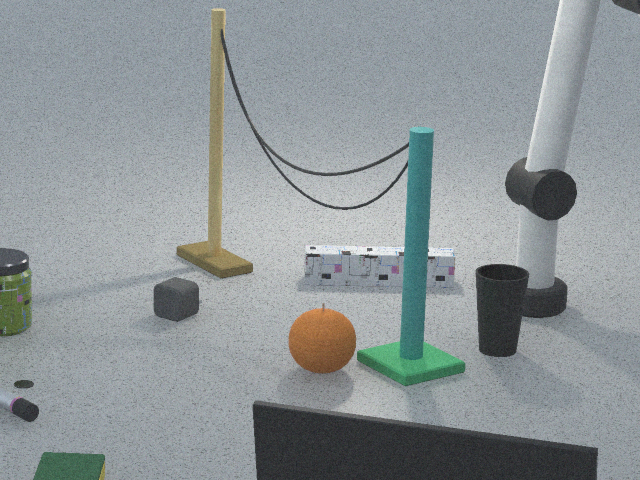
- the cup breadth (centimeters): 6
- distance the box seen at (372, 266) to the cup seen at (500, 307) (centimeters): 30
- the plug width across (centimeters): 6
- depth at the plug (centimeters): 269
- camera range to the box seen at (372, 266) (centimeters): 285
- the cup longest dimension (centimeters): 12
